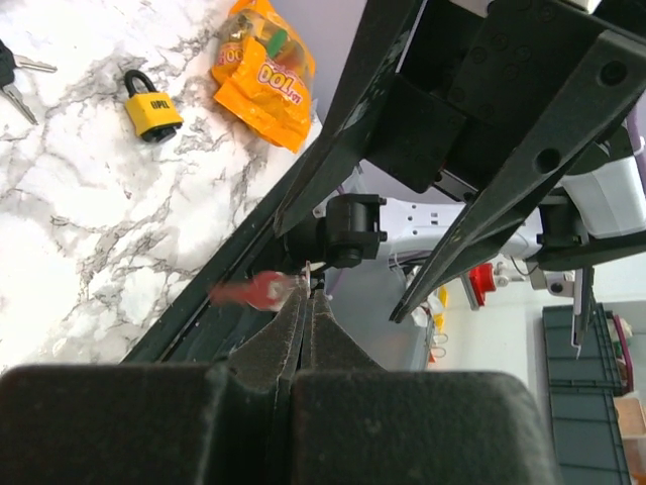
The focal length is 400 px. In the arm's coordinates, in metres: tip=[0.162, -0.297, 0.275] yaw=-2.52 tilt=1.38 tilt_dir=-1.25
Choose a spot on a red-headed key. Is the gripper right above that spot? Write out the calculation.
Red-headed key: pixel (252, 293)
Spot straight below the gripper: (15, 340)
Gap right in the image: about 0.236 m
Gap up in the image: about 0.079 m
Image right, in the arm's axes = (cos(yaw), sin(yaw)) = (cos(-2.52), sin(-2.52)) = (-0.813, -0.582)
Image up, in the arm's axes = (-sin(yaw), cos(yaw)) = (0.582, -0.813)
Move = gap right * image right + gap up * image up = 0.236 * (-0.813, -0.582) + 0.079 * (0.582, -0.813) = (-0.146, -0.202) m
Target = tip + move = (0.162, -0.297) + (-0.146, -0.202) = (0.016, -0.499) m
Distance to move = sqrt((-0.146)^2 + (-0.202)^2) = 0.249 m
Lined up (within 0.02 m)? 0.249 >= 0.02, so no
